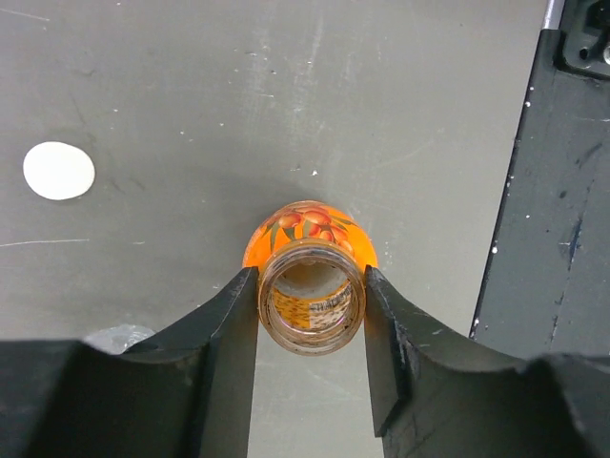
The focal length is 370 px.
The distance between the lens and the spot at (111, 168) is 217 mm.
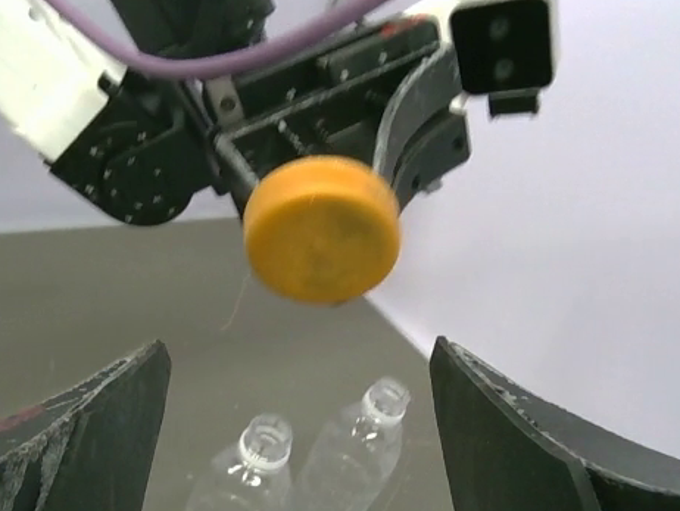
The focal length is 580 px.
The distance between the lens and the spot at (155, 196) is 299 mm.
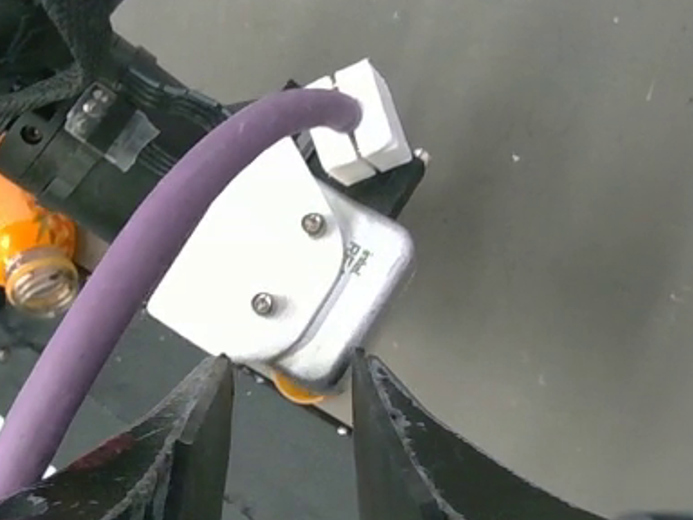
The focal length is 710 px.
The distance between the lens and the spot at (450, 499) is 77 mm.
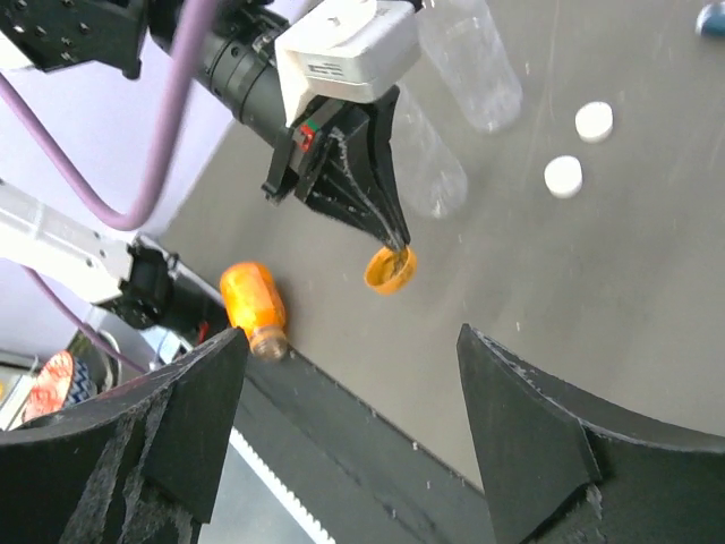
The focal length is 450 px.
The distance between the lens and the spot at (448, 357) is 413 mm.
